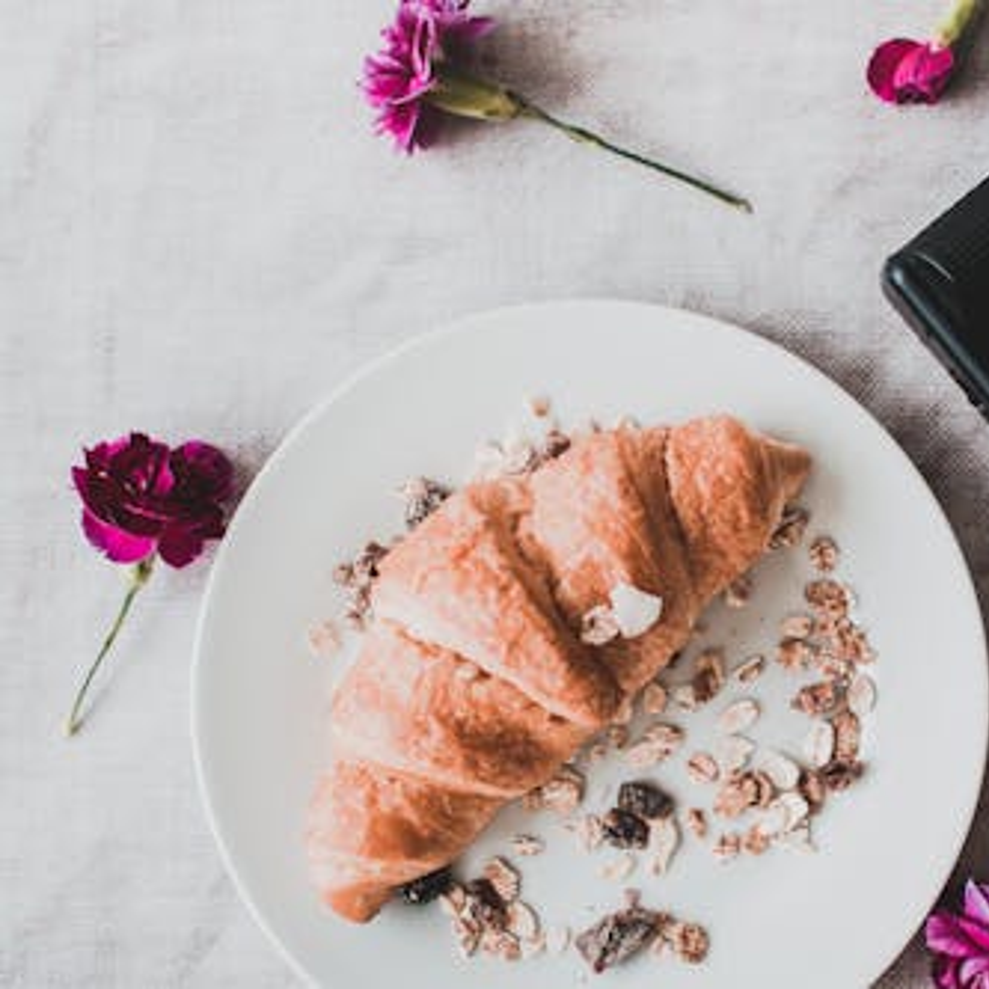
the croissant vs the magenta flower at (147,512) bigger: croissant
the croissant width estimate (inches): 2.5
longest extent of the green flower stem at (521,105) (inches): 3.3
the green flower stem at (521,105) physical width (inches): 0.1
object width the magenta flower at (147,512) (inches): 1.5
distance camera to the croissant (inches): 23.7
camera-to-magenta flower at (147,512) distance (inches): 25.3
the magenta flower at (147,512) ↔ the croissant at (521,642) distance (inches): 4.3
